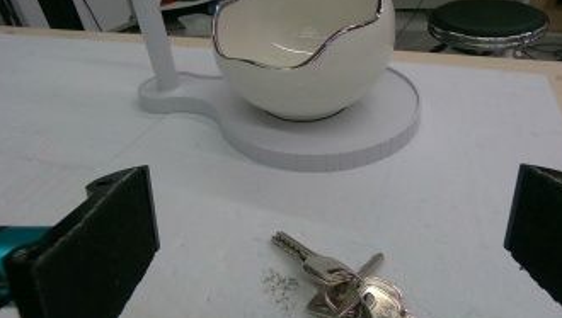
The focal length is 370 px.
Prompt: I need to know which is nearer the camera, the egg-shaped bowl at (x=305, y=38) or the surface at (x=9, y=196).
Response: Of the two, the egg-shaped bowl at (x=305, y=38) and the surface at (x=9, y=196), the one nearest the camera is the surface at (x=9, y=196).

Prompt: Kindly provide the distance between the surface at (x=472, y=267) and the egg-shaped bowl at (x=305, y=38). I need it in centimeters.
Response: The direct distance between the surface at (x=472, y=267) and the egg-shaped bowl at (x=305, y=38) works out to 22.5 cm.

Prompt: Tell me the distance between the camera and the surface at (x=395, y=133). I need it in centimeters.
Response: The camera sees the surface at (x=395, y=133) at a depth of 26.9 cm.

